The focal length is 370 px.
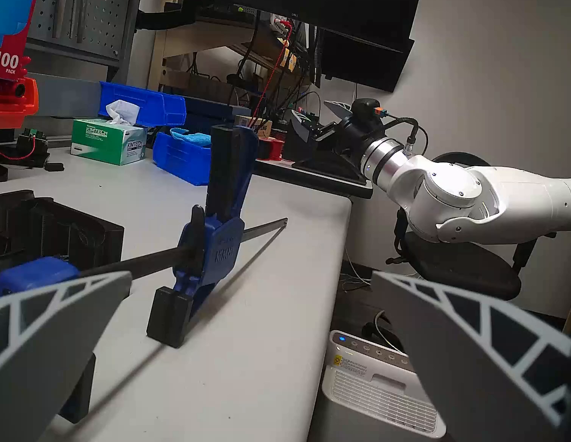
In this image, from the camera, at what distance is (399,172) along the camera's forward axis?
0.55 metres

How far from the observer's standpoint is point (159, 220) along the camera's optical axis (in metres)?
0.48

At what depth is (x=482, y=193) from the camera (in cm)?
51.7

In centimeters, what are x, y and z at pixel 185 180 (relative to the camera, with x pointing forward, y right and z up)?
(71.5, -19.4, 7.7)

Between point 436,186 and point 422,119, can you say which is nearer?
point 436,186

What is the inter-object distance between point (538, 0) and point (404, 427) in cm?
266.8

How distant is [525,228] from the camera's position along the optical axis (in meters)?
0.52

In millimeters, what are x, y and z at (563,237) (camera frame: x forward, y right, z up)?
(2464, 1928, -141)

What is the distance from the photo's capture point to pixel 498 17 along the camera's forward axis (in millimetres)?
2210

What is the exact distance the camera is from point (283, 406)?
23.3 cm

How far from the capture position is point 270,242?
509 millimetres

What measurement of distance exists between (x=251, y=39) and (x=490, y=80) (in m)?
1.97

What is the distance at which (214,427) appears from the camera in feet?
0.67

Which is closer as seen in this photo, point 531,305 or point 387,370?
point 387,370

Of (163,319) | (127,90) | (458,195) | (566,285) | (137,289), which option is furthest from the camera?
(566,285)

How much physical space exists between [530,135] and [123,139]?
2.61 metres

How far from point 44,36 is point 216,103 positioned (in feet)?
1.82

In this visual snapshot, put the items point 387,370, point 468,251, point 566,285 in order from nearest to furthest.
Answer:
1. point 387,370
2. point 468,251
3. point 566,285

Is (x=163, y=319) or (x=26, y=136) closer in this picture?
(x=163, y=319)

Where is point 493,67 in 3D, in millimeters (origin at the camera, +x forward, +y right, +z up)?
(2304, 1393, 985)

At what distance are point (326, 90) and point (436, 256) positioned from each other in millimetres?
1488

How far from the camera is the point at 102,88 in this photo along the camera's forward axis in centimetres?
77.9

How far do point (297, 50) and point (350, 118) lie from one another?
4.134 ft
